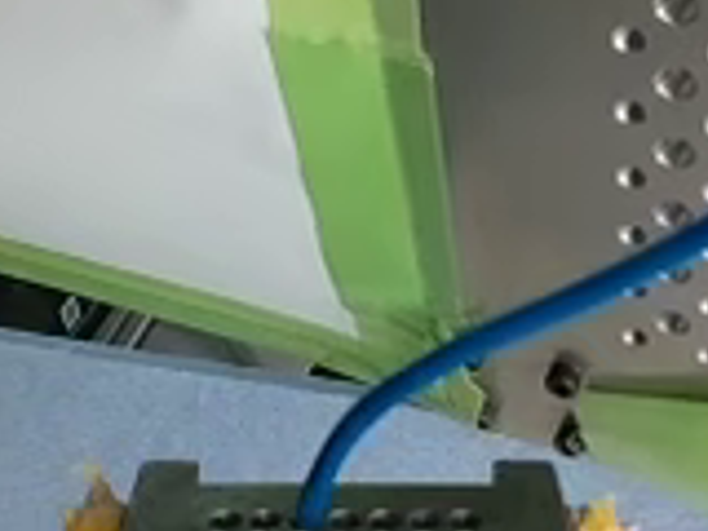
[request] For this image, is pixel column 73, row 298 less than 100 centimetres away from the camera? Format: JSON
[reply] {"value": true}
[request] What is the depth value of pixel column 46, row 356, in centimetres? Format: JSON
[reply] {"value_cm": 49.1}
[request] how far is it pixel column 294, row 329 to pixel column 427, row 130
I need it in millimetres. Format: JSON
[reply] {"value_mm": 128}
